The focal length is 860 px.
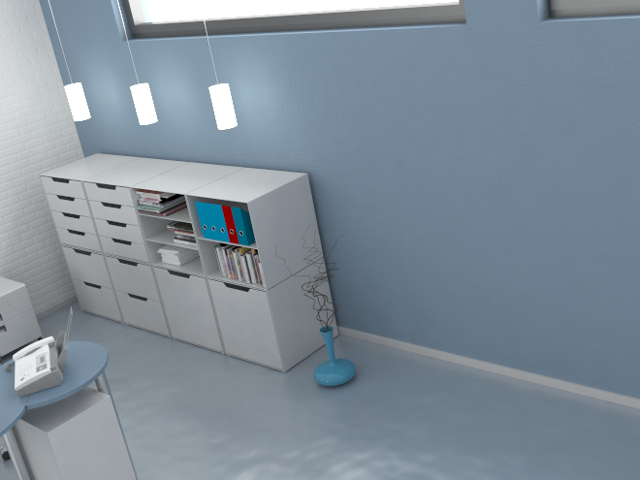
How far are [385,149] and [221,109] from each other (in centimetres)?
106

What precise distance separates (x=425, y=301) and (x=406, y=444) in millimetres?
986

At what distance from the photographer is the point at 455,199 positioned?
469 centimetres

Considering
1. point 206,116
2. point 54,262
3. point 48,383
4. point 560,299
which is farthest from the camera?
point 54,262

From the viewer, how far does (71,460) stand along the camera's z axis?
13.7 feet

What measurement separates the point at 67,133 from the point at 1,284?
1336mm

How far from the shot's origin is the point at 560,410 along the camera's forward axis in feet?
14.8

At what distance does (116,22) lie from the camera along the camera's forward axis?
6.13 meters

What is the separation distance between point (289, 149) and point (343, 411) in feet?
5.49

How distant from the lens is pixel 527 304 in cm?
464

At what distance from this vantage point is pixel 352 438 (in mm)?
4620

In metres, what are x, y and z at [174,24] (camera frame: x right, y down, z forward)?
(-0.98, -1.45, 5.86)

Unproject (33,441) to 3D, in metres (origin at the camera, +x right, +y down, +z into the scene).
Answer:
(-1.39, 0.98, 4.24)

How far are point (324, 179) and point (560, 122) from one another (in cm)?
169

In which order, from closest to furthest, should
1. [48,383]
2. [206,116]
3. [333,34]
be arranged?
[48,383], [333,34], [206,116]

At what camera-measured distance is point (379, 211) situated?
5.12 meters

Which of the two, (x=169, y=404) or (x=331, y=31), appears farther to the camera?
(x=169, y=404)

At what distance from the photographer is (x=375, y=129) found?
4.89 meters

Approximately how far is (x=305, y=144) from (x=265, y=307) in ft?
3.39

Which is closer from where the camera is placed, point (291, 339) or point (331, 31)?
point (331, 31)

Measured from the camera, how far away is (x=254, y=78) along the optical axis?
540 centimetres

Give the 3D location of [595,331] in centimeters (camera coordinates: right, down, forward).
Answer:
(143, 47, 440)

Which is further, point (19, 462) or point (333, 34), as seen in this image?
point (333, 34)
